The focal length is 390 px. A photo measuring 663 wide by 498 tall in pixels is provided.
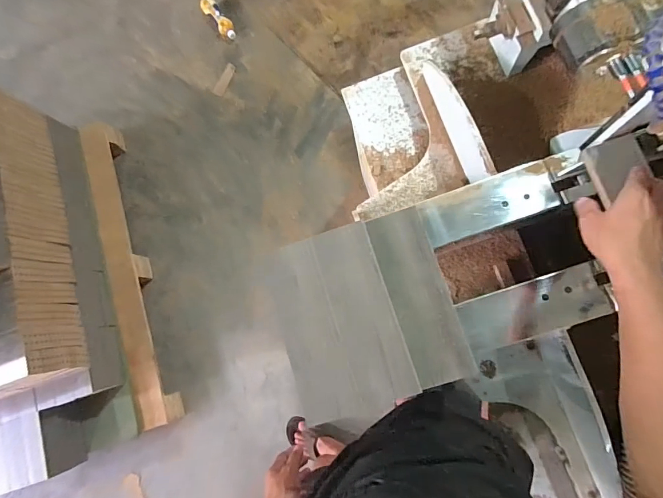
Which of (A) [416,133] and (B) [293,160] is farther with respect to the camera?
(B) [293,160]

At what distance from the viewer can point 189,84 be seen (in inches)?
62.63

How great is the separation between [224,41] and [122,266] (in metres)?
0.967

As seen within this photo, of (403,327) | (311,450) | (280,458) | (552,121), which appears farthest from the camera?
(311,450)

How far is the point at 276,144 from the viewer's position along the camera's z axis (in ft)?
4.987

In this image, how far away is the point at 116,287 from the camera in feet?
4.599

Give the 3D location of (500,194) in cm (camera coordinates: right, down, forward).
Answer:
(27.0, -8.6, 62.4)

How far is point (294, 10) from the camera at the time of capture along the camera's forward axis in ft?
5.107

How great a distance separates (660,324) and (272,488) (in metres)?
0.523

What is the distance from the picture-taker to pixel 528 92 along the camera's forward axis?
2.625 feet

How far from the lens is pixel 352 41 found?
1528 mm

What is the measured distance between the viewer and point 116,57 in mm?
1642

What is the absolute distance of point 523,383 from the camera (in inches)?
28.89

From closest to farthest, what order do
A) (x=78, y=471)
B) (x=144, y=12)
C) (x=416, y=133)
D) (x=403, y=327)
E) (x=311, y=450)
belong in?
(x=403, y=327) → (x=416, y=133) → (x=311, y=450) → (x=78, y=471) → (x=144, y=12)

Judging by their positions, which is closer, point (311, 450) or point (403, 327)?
point (403, 327)

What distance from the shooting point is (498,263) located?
0.811 metres

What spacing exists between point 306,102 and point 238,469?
4.546ft

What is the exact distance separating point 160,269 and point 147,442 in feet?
2.053

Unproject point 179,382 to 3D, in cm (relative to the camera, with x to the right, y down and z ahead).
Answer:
(-55.6, 48.5, 142.4)

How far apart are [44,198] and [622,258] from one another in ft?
4.860

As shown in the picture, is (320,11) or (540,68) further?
(320,11)

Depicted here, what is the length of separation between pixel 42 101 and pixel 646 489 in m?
2.082

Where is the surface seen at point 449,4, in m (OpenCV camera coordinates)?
(0.445, -0.921, 1.471)
